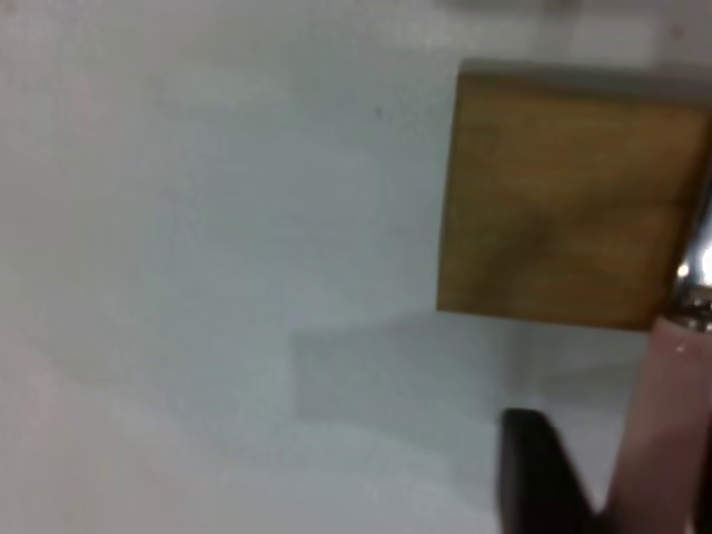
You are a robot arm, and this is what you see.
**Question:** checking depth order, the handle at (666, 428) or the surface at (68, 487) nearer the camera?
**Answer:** The handle at (666, 428)

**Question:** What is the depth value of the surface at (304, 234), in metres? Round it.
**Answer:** 0.15 metres

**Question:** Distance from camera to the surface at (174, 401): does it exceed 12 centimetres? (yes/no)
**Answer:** Yes

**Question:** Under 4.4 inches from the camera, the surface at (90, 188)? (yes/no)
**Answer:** No

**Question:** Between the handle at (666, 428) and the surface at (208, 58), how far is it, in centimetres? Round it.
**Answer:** 11 centimetres

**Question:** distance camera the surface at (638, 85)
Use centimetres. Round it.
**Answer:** 12 centimetres

